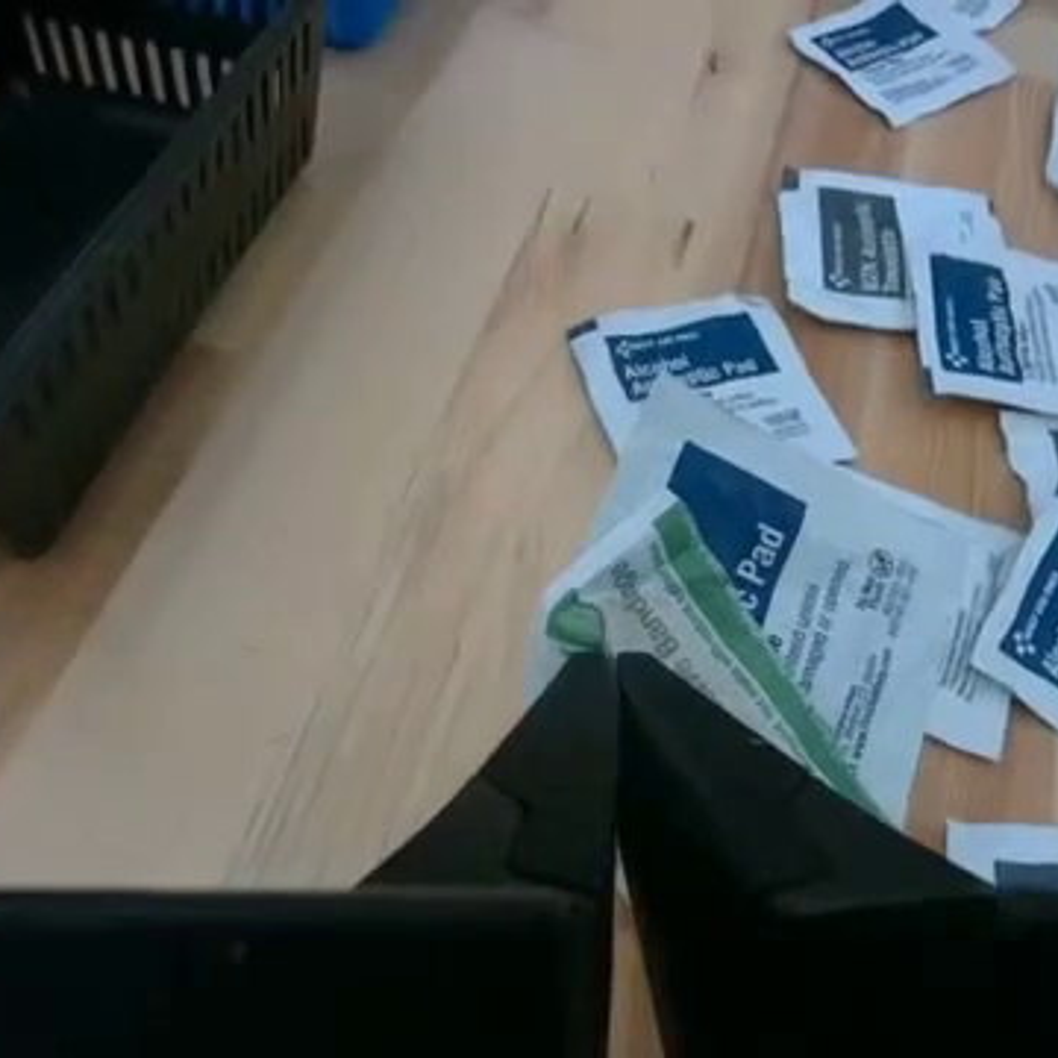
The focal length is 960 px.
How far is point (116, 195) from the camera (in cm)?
23.2
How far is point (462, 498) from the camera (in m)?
0.192
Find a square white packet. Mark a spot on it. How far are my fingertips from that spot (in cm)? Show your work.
Where the fingertips would meet: pixel (617, 704), depth ≈ 11.0 cm
Square white packet: pixel (715, 342), depth ≈ 21.6 cm
Ahead = object depth − fingertip depth = 21.6 − 11.0 = 10.6 cm
Right of the fingertips ≈ 3.2 cm
Down from the fingertips ≈ -6.3 cm
Total distance = √(ahead² + right² + down²) = √(10.6² + 3.2² + (-6.3)²) = 12.7 cm
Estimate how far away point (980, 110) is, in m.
0.266
